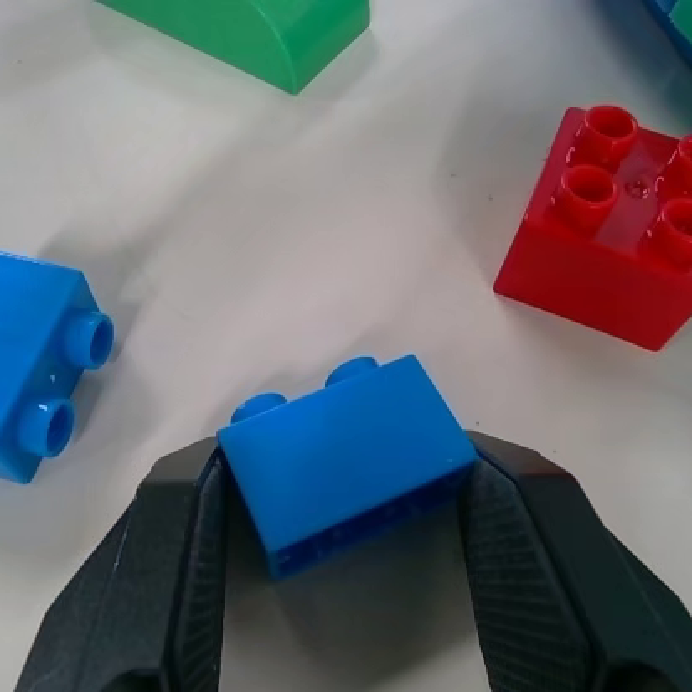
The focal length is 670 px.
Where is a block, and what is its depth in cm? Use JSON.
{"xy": [622, 238], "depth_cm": 10.4}
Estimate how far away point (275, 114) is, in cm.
14.5
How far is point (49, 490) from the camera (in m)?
0.105
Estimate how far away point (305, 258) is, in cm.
12.6
